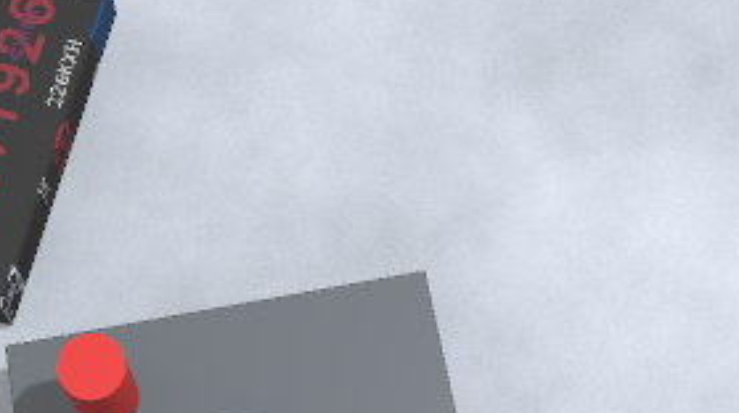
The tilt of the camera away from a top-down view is 19°.
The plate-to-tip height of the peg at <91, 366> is 3.2 cm.
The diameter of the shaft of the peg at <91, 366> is 1.5 cm.
